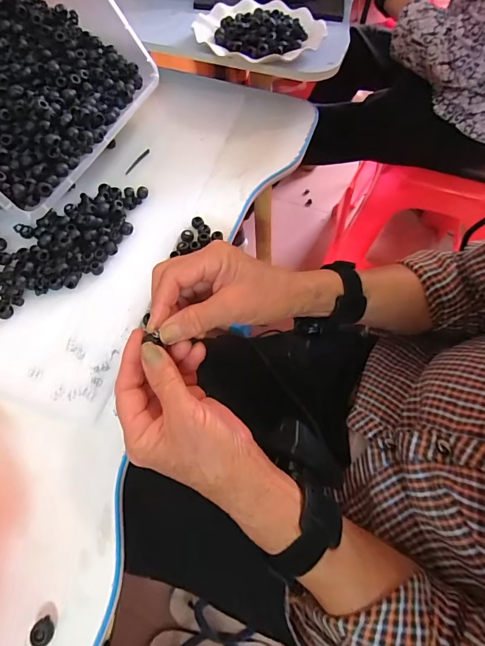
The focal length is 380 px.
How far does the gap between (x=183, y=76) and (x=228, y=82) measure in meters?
0.082

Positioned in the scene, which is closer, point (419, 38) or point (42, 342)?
point (42, 342)

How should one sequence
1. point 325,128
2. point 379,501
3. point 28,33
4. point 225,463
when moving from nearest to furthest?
point 225,463
point 379,501
point 28,33
point 325,128

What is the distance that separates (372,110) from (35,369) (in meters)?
0.744

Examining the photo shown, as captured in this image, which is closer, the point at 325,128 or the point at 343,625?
the point at 343,625

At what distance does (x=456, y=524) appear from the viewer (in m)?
0.301

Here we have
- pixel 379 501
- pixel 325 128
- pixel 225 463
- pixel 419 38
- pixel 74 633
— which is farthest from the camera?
pixel 325 128

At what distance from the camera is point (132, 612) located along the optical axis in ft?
2.709

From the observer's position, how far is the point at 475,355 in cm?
34.7

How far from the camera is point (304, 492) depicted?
30.5 cm

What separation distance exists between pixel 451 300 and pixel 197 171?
34.8 centimetres

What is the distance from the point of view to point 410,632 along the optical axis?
28.1 centimetres

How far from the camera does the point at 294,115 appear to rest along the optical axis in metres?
0.552

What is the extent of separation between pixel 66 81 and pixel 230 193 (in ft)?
0.800

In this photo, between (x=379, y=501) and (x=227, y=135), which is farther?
(x=227, y=135)

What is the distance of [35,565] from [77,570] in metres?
0.033

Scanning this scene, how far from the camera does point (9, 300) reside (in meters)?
0.385

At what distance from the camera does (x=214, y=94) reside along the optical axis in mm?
562

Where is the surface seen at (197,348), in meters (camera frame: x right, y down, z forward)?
(-0.037, 0.018, 0.304)

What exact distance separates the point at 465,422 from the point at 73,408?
329mm

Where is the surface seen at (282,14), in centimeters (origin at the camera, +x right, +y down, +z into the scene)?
(6.0, -46.5, 51.1)

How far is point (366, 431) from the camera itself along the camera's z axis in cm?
39.1

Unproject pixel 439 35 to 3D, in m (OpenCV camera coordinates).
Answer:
(0.301, -0.442, 0.538)
